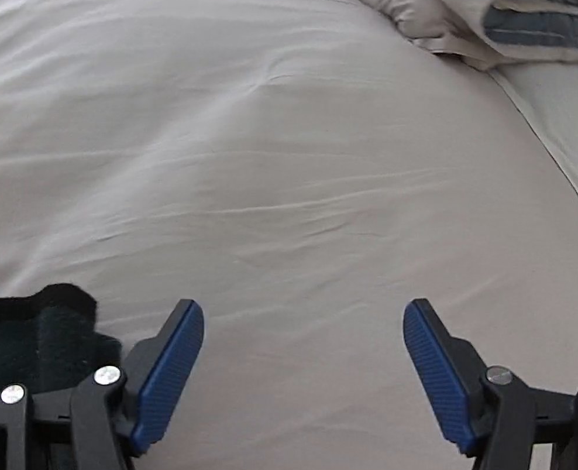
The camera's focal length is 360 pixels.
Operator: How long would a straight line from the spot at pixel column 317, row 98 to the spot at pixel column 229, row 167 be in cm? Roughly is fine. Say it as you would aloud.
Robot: thirteen centimetres
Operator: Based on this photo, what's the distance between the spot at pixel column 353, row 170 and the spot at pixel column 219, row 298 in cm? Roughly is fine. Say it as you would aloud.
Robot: fifteen centimetres
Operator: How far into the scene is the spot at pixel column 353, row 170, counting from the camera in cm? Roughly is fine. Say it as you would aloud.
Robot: twenty-seven centimetres
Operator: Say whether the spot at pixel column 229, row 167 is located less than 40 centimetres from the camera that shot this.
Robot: yep
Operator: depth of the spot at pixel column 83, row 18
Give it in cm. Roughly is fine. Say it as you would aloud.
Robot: twenty-eight centimetres
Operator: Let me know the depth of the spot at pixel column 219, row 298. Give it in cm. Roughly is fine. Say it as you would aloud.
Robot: eighteen centimetres
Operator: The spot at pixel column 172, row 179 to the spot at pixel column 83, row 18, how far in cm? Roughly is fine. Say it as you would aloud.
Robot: twenty-five centimetres
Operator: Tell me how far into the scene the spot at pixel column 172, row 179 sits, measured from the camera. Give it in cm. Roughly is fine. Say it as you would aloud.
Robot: twenty-one centimetres
